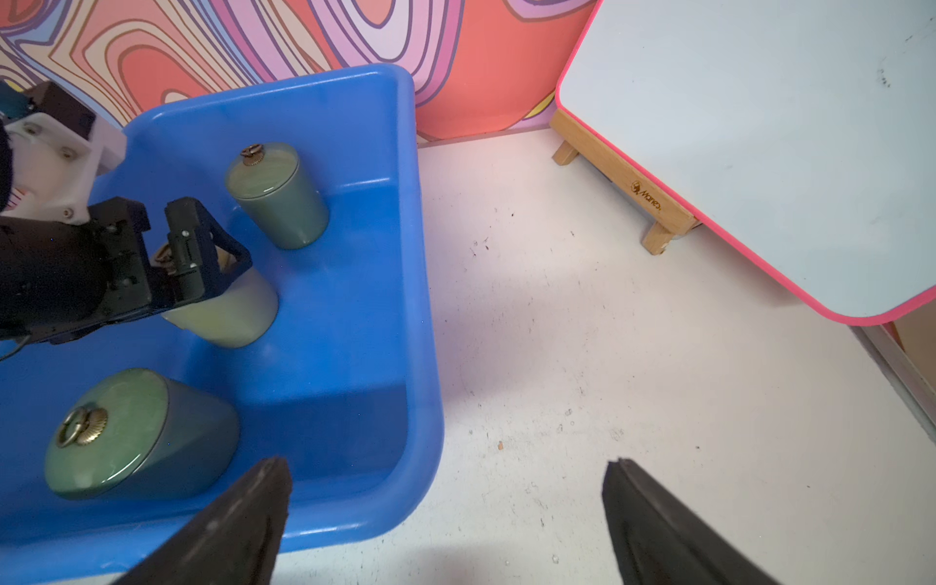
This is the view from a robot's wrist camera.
So is the dark green canister @ (131, 436) left of the fingers, or right of them?

left

Which way is the grey-green canister @ (278, 197) from the hand, and how far along each of the hand's axes? A rough figure will do.

0.19 m left, 0.02 m up, 0.29 m forward

Find the depth of the dark green canister @ (131, 436). A rough figure will do.

0.22 m

